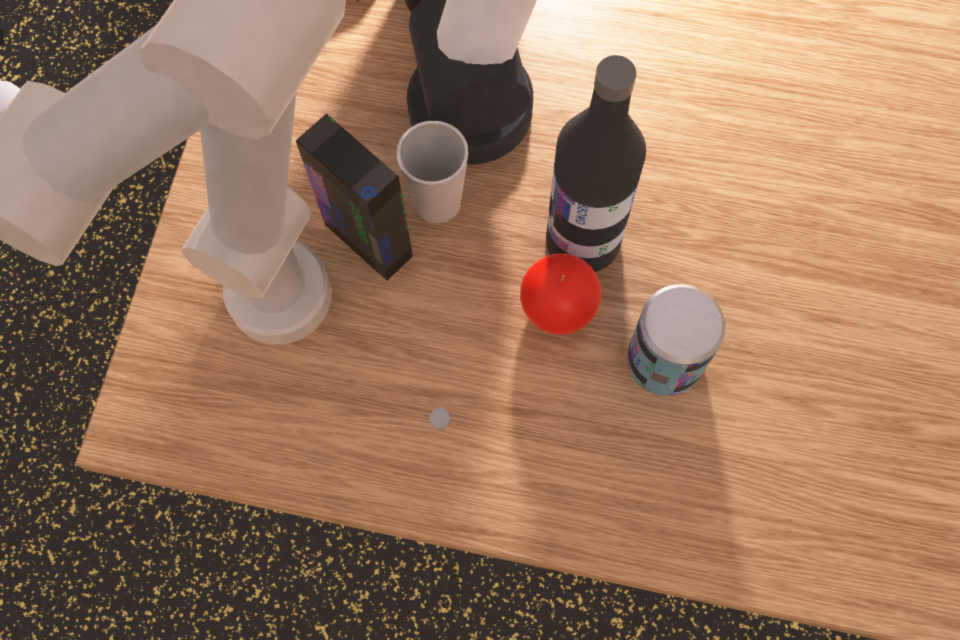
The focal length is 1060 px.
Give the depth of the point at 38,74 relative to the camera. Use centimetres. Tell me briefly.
About 208.8 cm from the camera.
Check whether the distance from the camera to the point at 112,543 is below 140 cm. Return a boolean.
false
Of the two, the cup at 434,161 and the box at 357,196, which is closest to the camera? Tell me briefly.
Should be the box.
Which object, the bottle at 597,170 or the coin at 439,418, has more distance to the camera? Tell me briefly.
It's the coin.
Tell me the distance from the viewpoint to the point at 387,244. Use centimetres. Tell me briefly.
Depth: 98.8 cm.
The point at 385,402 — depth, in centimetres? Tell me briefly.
It's about 101.2 cm away.
